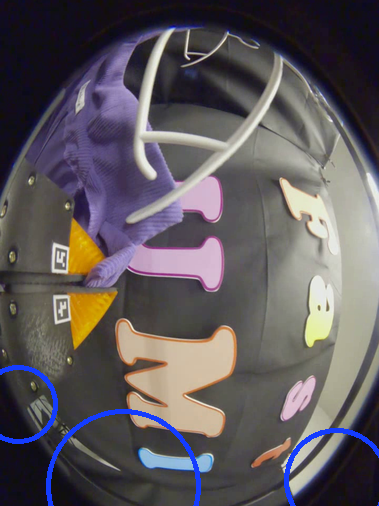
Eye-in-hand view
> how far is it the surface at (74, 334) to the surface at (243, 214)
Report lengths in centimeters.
42.8
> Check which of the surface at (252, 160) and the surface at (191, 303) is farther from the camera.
surface at (252, 160)
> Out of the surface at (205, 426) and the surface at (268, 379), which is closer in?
surface at (205, 426)
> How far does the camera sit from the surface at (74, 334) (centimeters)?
6.3
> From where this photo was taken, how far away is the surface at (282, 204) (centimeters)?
43.6
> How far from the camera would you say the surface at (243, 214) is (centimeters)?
39.9
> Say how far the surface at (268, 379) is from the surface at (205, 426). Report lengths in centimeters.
22.9
